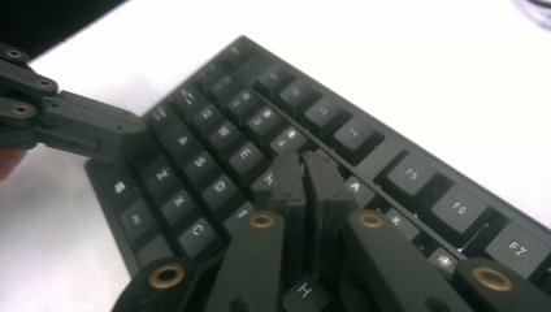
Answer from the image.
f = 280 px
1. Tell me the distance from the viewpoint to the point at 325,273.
~0.077 metres
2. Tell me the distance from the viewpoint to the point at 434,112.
~0.142 metres
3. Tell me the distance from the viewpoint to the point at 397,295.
~0.045 metres
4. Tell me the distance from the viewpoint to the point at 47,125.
~0.129 metres
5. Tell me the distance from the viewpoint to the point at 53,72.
~0.257 metres
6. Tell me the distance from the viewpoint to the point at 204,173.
~0.133 metres
